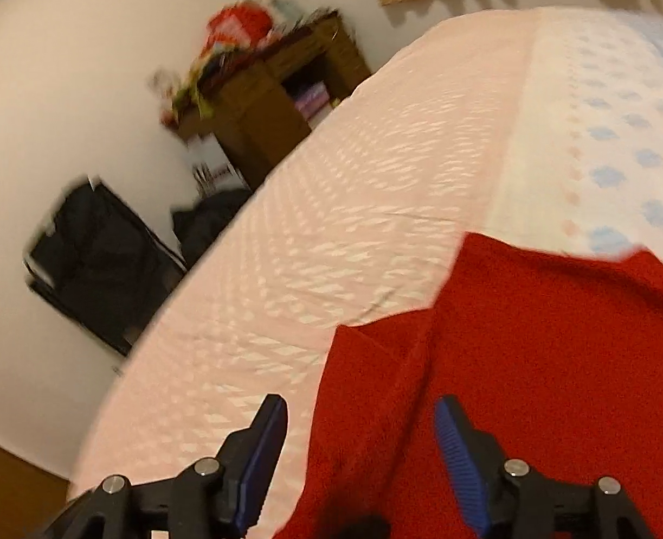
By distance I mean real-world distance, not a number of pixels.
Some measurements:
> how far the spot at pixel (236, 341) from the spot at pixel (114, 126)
Roughly 184.5 cm.
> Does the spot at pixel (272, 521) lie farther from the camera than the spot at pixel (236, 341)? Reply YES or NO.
NO
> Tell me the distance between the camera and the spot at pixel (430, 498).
The spot at pixel (430, 498) sits about 12.5 cm away.
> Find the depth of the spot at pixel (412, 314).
Approximately 20.7 cm.
